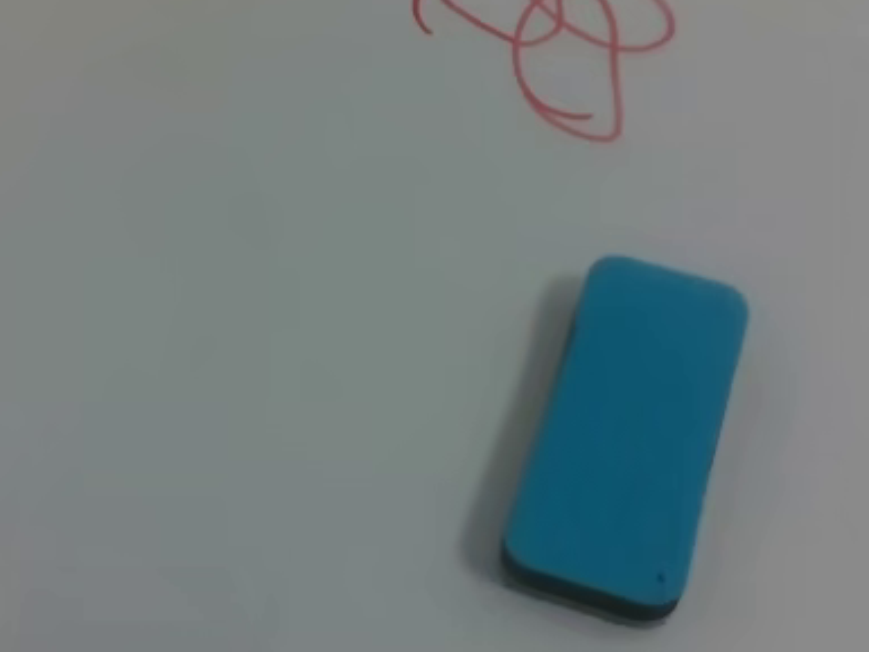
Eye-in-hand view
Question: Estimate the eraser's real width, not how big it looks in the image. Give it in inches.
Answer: 1.9

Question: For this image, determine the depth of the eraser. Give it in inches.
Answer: 15.1

